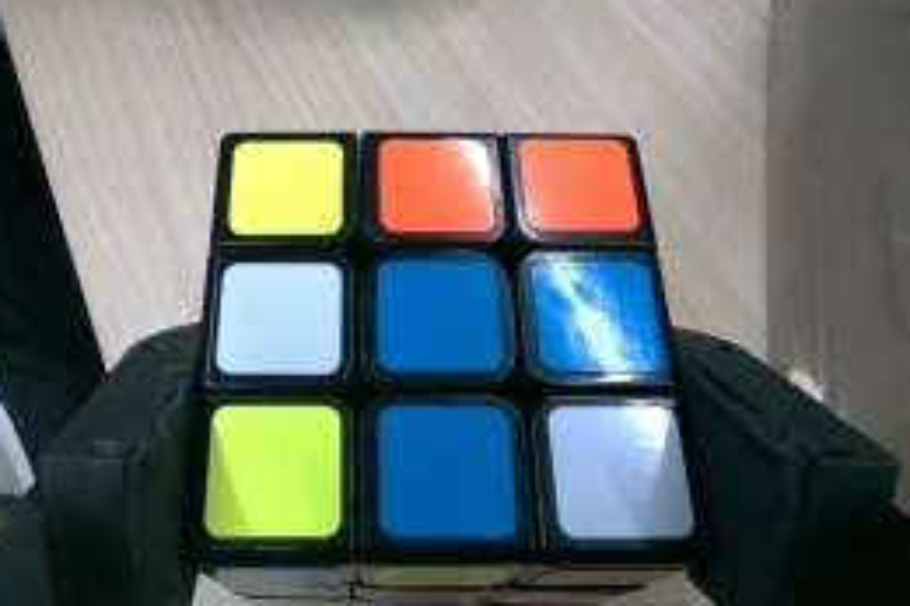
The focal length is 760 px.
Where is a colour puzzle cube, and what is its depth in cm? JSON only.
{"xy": [446, 464], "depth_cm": 8.5}
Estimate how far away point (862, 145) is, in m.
0.218
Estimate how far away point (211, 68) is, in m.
0.251
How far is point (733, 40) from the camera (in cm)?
23.8
